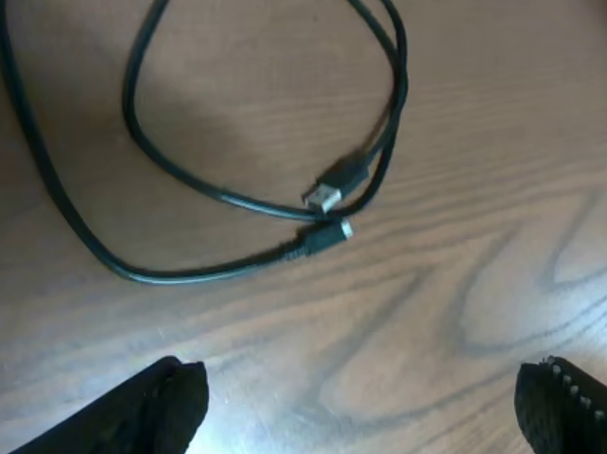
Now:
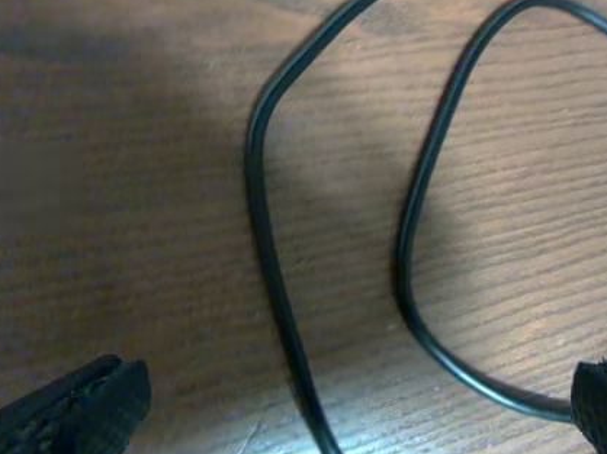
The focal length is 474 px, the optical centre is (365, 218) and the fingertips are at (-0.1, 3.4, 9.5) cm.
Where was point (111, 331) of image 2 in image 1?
out of view
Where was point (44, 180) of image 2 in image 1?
out of view
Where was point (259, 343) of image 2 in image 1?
[8, 140]
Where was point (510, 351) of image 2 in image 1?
[221, 166]
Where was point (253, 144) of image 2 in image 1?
out of view
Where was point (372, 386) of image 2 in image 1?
[106, 179]
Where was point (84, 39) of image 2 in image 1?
out of view
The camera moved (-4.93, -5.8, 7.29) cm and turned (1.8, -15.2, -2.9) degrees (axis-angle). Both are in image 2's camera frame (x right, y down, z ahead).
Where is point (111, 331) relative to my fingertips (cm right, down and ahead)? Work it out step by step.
Same point in image 1: out of view, so can't triangulate
Depth by eye ≈ 10.6 cm
Right of the camera = (x − centre x) × depth ÷ focal length = (111 − 365) × 10.6 ÷ 474 = -5.7 cm
Down from the camera = (y − centre y) × depth ÷ focal length = (331 − 218) × 10.6 ÷ 474 = 2.5 cm
Offset = (right, down, depth) − fingertips = (-5.7, 2.5, 10.6) − (-0.1, 3.4, 9.5) = (-5.6, -0.9, 1.1) cm
Between the fingers? no
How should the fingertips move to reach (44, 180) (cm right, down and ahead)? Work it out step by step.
Same point in image 1: out of view, so can't triangulate
Depth by eye ≈ 10.6 cm
Right of the camera = (x − centre x) × depth ÷ focal length = (44 − 365) × 10.6 ÷ 474 = -7.2 cm
Down from the camera = (y − centre y) × depth ÷ focal length = (180 − 218) × 10.6 ÷ 474 = -0.8 cm
Offset = (right, down, depth) − fingertips = (-7.2, -0.8, 10.6) − (-0.1, 3.4, 9.5) = (-7.1, -4.2, 1.1) cm
Between the fingers? no
